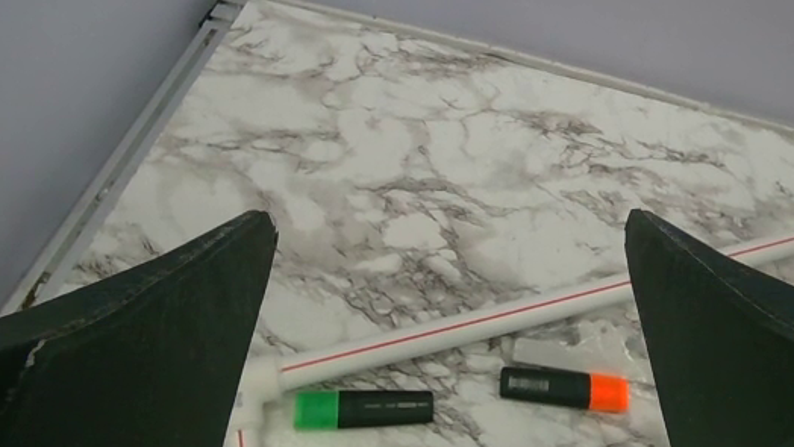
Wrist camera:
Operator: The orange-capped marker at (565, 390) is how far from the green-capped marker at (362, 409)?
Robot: Roughly 16.1 centimeters
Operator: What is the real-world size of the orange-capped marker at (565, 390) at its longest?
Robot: Roughly 10.8 centimeters
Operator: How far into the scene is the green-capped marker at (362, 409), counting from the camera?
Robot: Roughly 44.8 centimeters
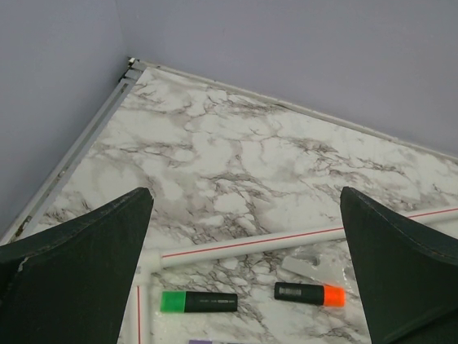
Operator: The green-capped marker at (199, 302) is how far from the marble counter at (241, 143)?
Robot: Roughly 29.2 centimeters
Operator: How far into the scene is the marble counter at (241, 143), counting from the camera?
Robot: Roughly 61.4 centimeters
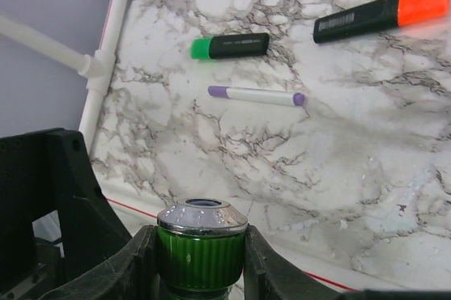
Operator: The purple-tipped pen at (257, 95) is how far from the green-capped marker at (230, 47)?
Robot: Roughly 7.2 centimeters
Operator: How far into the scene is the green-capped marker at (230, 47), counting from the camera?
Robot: Roughly 36.0 centimeters
